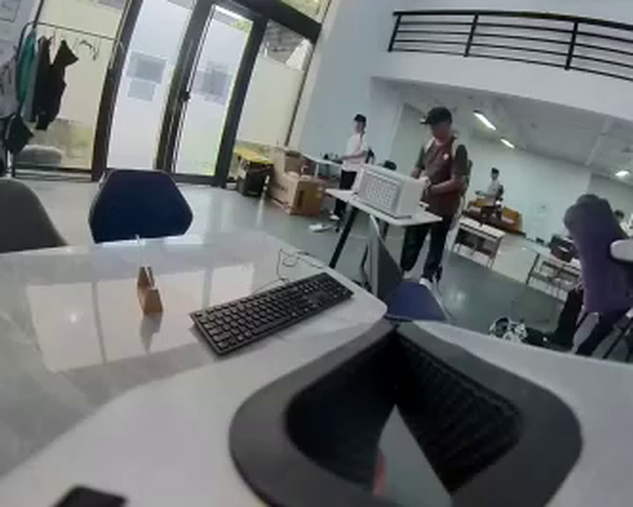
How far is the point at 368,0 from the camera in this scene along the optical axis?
3524mm

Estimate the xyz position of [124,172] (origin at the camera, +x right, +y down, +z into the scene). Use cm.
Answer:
(-84.5, -30.3, 116.8)

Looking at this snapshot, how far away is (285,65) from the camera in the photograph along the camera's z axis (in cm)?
374.8

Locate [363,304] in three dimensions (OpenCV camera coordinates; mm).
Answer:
(134, 153, 868)

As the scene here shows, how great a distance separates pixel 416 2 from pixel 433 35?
89.7cm

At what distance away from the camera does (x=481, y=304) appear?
2525 millimetres

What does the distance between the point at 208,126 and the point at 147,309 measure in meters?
3.625

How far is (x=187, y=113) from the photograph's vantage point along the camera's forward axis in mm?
3359

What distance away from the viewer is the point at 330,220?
13.043 feet

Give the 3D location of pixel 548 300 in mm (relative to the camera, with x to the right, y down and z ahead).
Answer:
(2628, 700, 2735)

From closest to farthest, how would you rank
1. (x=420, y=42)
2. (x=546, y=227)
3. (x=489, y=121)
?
(x=420, y=42), (x=489, y=121), (x=546, y=227)

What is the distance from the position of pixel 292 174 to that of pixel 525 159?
5.400 metres

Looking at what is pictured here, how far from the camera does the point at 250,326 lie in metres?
0.656

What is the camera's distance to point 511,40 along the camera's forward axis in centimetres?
262.0

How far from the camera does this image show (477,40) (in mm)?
2995

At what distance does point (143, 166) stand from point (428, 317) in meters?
3.578

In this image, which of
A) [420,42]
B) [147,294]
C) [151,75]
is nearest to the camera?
[147,294]

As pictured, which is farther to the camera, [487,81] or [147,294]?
[487,81]

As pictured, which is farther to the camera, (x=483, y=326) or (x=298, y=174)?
(x=298, y=174)

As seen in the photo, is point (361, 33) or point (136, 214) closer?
point (136, 214)

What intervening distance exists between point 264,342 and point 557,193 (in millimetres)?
6923

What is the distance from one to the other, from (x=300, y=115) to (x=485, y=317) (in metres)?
3.712

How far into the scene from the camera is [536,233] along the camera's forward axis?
530.6 cm
